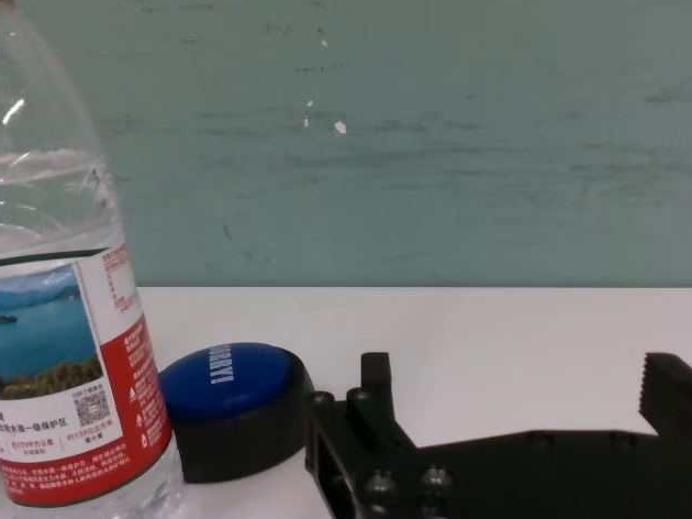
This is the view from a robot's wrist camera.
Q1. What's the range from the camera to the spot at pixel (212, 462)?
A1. 29.5 centimeters

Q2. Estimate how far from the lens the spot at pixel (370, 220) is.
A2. 50.2 centimeters

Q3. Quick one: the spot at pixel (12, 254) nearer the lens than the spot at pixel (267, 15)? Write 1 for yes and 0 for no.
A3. 1

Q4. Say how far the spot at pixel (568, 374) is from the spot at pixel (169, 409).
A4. 20.9 centimeters

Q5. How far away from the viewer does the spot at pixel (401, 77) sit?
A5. 46.1 centimeters

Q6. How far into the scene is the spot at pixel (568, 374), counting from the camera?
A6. 36.0 centimeters

